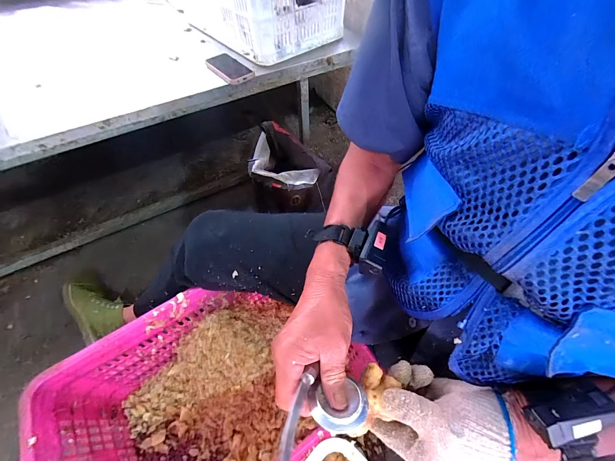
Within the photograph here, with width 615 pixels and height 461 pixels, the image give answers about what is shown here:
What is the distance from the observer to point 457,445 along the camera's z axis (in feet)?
0.88

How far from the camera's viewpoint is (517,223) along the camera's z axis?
19.8cm

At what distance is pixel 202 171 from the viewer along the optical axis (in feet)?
3.46

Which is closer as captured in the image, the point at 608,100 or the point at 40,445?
the point at 608,100

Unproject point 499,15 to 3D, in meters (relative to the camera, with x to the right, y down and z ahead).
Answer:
(0.128, -0.143, 0.182)

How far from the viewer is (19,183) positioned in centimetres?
94.4

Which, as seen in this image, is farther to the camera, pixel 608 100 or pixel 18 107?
pixel 18 107

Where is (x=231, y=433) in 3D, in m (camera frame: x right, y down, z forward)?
(-0.169, 0.453, 0.608)

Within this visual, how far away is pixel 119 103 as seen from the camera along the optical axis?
1.26m

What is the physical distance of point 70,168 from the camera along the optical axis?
992 millimetres

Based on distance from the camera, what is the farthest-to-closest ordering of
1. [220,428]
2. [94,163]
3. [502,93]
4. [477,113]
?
[94,163], [220,428], [477,113], [502,93]

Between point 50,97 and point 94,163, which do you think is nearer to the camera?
point 94,163

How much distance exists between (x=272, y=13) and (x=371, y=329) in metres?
0.79

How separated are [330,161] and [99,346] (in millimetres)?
907

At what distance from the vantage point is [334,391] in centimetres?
29.1

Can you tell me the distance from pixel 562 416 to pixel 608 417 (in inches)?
1.56

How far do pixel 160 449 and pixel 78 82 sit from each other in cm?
141.1

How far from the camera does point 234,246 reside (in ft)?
1.62

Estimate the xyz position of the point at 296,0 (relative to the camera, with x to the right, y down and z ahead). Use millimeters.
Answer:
(-29, -609, 721)

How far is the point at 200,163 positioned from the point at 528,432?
113.3cm

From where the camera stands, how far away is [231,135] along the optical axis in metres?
1.17

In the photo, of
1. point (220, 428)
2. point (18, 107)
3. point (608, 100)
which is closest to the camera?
point (608, 100)

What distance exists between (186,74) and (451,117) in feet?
3.71
